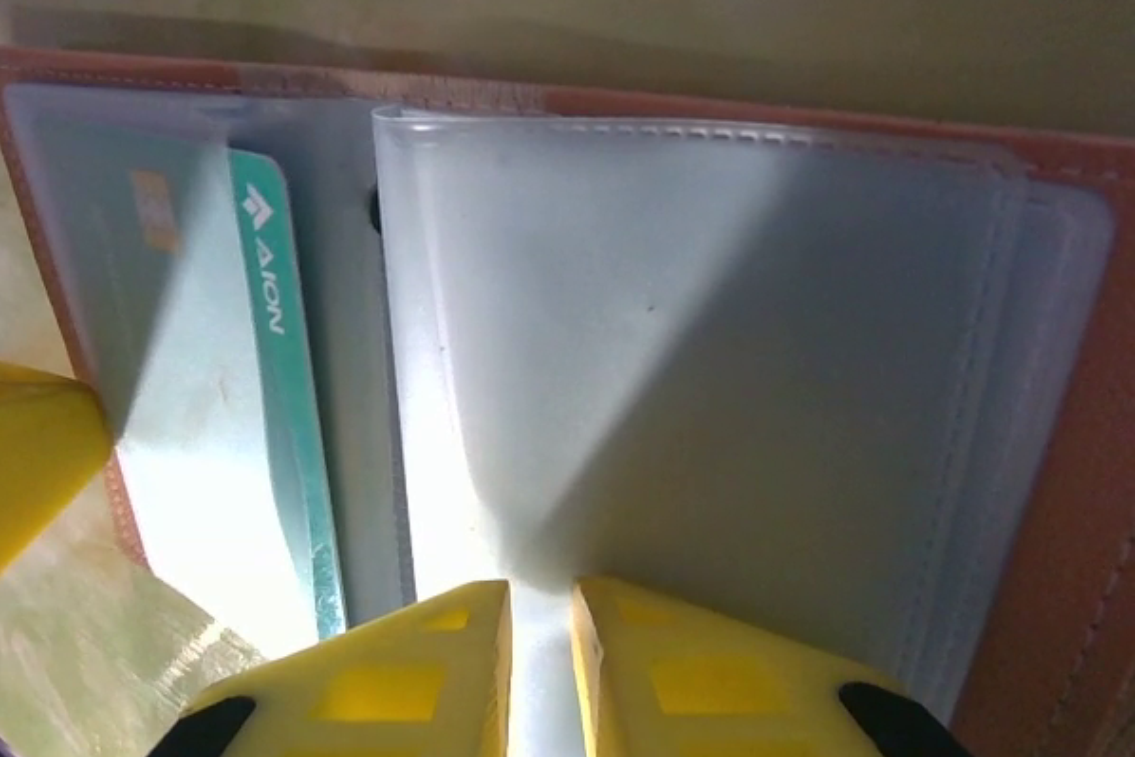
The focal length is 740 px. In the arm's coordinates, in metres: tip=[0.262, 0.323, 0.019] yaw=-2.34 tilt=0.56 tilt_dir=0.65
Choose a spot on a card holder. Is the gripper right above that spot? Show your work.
Card holder: at (741, 369)
Spot straight below the gripper: (549, 610)
Error right in the image ~ 0.022 m
Error up in the image ~ 0.038 m
Image right, in the arm's axes = (cos(yaw), sin(yaw)) = (cos(-2.34), sin(-2.34)) = (-0.696, -0.718)
Image up, in the arm's axes = (-sin(yaw), cos(yaw)) = (0.718, -0.696)
Move = error right * image right + error up * image up = 0.022 * (-0.696, -0.718) + 0.038 * (0.718, -0.696) = (0.012, -0.042) m
New position = tip + move = (0.262, 0.323) + (0.012, -0.042) = (0.274, 0.281) m
Distance to move = sqrt(0.012**2 + (-0.042)**2) = 0.044 m
Lined up (within 0.02 m)? 0.044 >= 0.02, so no
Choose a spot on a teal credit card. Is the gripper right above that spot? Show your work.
Teal credit card: at (171, 228)
Spot straight below the gripper: (549, 610)
Error right in the image ~ -0.055 m
Error up in the image ~ 0.045 m
Image right, in the arm's axes = (cos(yaw), sin(yaw)) = (cos(-2.34), sin(-2.34)) = (-0.696, -0.718)
Image up, in the arm's axes = (-sin(yaw), cos(yaw)) = (0.718, -0.696)
Move = error right * image right + error up * image up = -0.055 * (-0.696, -0.718) + 0.045 * (0.718, -0.696) = (0.071, 0.008) m
New position = tip + move = (0.262, 0.323) + (0.071, 0.008) = (0.333, 0.331) m
Distance to move = sqrt(0.071**2 + 0.008**2) = 0.071 m
Lined up (within 0.02 m)? 0.071 >= 0.02, so no
